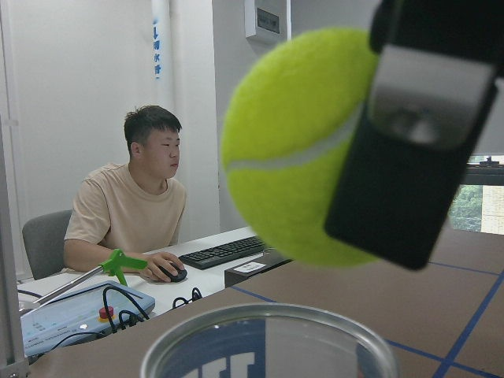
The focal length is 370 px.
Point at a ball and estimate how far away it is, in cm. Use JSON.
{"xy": [293, 113], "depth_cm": 12.6}
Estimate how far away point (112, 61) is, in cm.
245.2
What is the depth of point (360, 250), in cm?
12.4
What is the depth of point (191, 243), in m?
1.495
